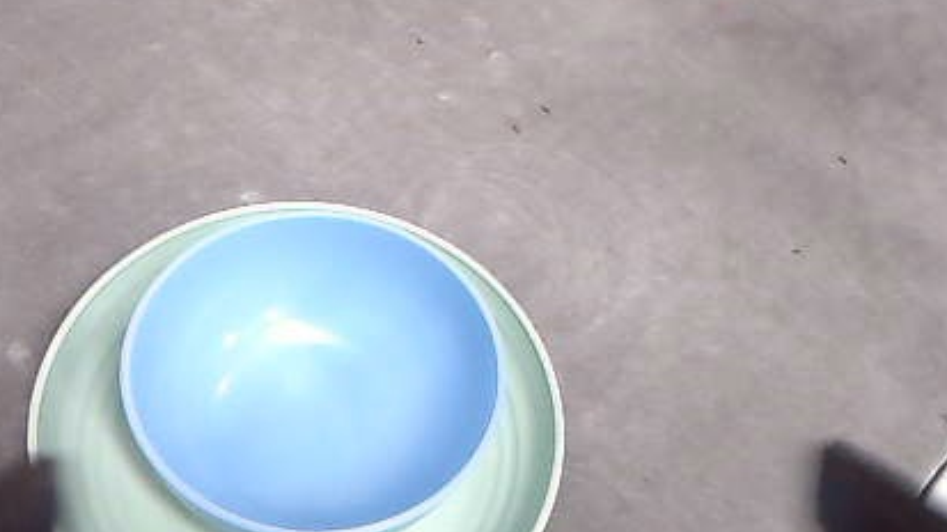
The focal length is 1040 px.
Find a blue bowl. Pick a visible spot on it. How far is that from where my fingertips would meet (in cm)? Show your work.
Where the fingertips would meet: at (449, 476), depth ≈ 12.3 cm
Blue bowl: at (310, 372), depth ≈ 43.9 cm
Ahead = object depth - fingertip depth = 43.9 - 12.3 = 31.6 cm
Right of the fingertips ≈ -5.6 cm
Down from the fingertips ≈ 3.2 cm
Total distance = √(ahead² + right² + down²) = √(31.6² + (-5.6)² + 3.2²) = 32.3 cm
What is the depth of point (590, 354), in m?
0.46
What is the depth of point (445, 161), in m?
0.52
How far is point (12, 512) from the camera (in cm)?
11.0
